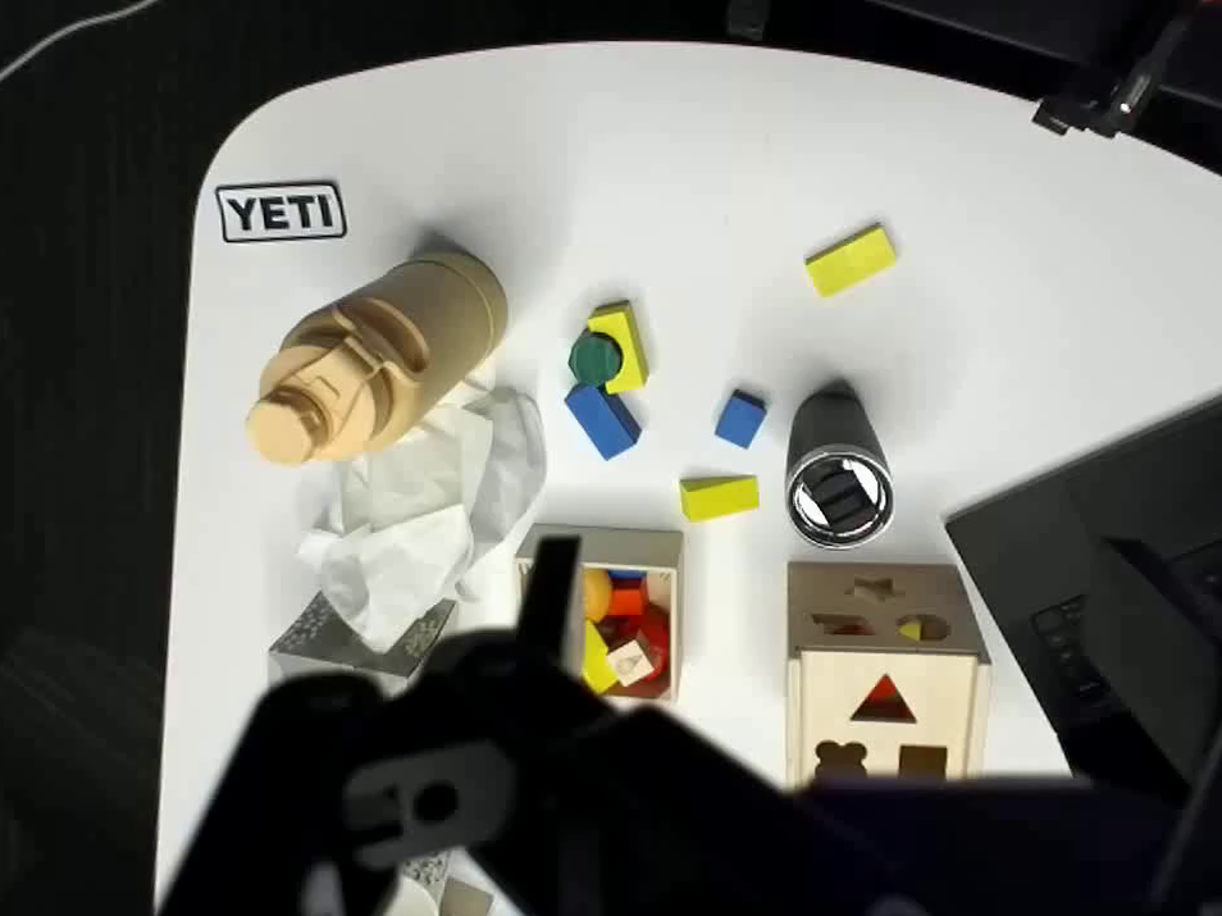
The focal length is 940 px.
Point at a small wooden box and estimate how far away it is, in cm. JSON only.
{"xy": [885, 645], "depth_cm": 65.8}
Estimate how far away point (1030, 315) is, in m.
0.681
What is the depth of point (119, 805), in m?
2.175
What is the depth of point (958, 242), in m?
0.668
